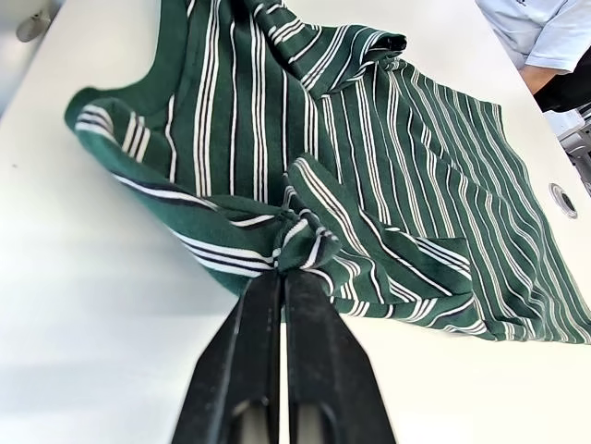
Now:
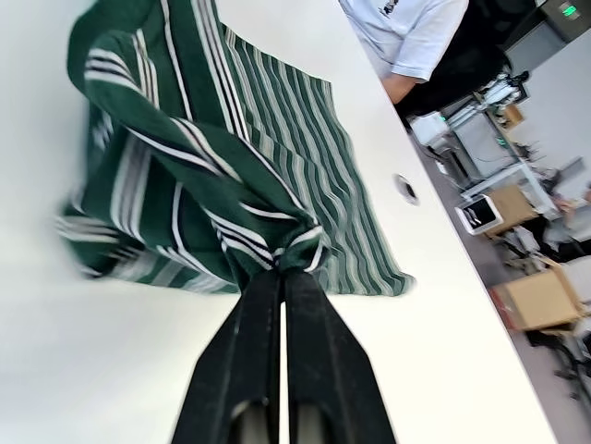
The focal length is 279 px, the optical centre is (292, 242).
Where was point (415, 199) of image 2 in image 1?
[574, 211]
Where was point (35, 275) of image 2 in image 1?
hidden
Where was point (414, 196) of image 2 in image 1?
[572, 208]
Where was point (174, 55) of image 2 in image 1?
moved
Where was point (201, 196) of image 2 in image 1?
moved
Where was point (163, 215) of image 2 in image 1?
moved
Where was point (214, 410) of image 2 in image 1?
on the gripper
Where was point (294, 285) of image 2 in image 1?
on the gripper
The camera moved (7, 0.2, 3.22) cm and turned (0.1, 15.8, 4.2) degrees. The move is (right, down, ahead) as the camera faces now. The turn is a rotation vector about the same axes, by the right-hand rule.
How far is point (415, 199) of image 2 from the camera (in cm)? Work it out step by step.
Same point in image 1: (574, 211)
Lens distortion: small
Without the rotation = (574, 211) rotated by (-0.1, -15.8, -4.2) degrees = (448, 203)
Disparity in x = 448 - 415 = 33 px
Pixels from centre = 448 - 292 = 156 px
Depth = (focal length * move right - pixels from centre * move ahead) / disparity = (279 * 7 - 156 * 3.22) / 33 = (1953 - 502.32) / 33 = 1450.68 / 33 = 44.0 cm
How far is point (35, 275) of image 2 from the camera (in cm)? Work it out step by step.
Same point in image 1: hidden, so can't triangulate
Depth by eye: about 12.3 cm
